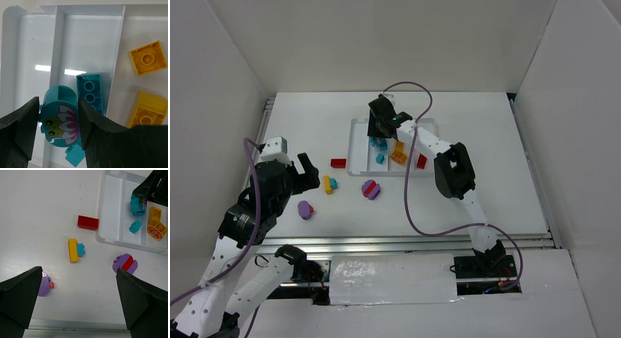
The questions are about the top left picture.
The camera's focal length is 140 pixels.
the tray near (11, 70) along-axis offset from the gripper tips: 7.9cm
the tray near (11, 70) left/right of gripper: left
